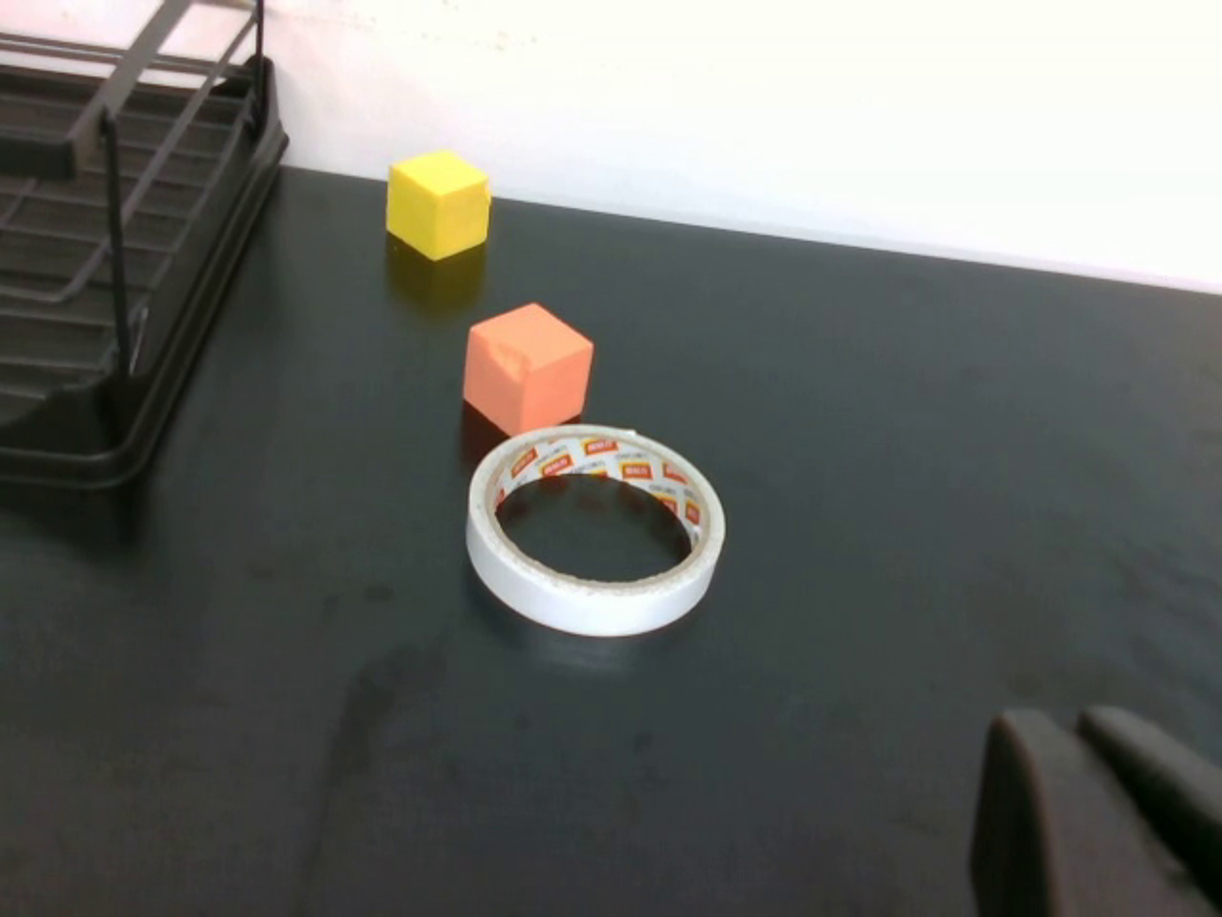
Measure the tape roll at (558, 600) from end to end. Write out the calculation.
Real size ≈ 8.8 cm
Opposite edges: (468, 517), (721, 545)
Size in pixels = √((721 − 468)² + (545 − 517)²) = 255 px
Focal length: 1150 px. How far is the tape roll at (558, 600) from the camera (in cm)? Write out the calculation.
Depth = focal length × real size ÷ size in pixels = 1150 × 8.8 ÷ 255 = 39.7 cm
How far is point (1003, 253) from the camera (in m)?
0.66
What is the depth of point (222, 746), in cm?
33.5
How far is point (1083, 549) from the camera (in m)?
0.47
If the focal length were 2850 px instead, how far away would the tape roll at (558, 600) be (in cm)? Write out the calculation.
Depth = focal length × real size ÷ size in pixels = 2850 × 8.8 ÷ 255 = 98.4 cm
